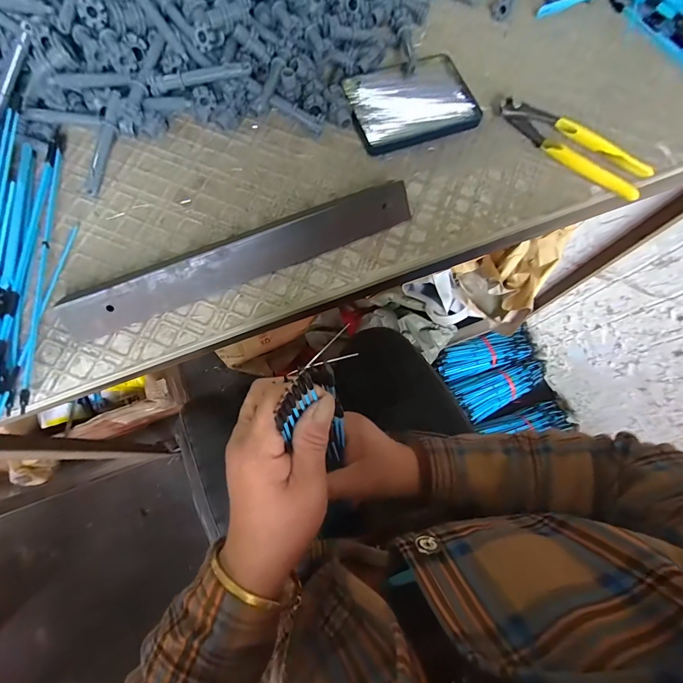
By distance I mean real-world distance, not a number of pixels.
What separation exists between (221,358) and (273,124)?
29.38 inches

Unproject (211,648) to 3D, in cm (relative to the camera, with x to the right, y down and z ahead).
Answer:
(-7.6, 18.0, 20.1)

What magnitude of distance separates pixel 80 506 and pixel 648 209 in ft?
4.768

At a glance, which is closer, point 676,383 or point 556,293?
point 676,383

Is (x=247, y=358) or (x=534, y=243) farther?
(x=247, y=358)

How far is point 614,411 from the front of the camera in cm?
93.1

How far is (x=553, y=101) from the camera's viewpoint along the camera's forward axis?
1.401 feet

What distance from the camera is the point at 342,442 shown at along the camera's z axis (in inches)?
11.18

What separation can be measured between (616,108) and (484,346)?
691mm

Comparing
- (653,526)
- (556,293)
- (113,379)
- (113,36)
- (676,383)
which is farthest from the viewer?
(556,293)

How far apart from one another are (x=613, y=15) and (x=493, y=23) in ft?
0.478

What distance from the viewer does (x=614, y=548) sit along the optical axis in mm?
186

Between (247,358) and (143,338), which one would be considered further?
(247,358)

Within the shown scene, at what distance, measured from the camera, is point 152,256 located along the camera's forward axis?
1.092 ft

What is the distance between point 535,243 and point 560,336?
312mm

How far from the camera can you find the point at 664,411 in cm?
80.3

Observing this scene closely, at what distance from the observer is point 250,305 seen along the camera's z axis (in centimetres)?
32.4

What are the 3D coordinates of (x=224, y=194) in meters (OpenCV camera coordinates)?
(-0.114, -0.140, 0.357)

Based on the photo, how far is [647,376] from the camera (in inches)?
32.23

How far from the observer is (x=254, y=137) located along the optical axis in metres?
0.380

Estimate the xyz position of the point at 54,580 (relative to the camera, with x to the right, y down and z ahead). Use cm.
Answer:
(-73.2, 61.0, 87.4)

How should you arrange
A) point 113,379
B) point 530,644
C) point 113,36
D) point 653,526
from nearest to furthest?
point 530,644 → point 653,526 → point 113,379 → point 113,36

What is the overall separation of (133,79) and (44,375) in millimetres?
282
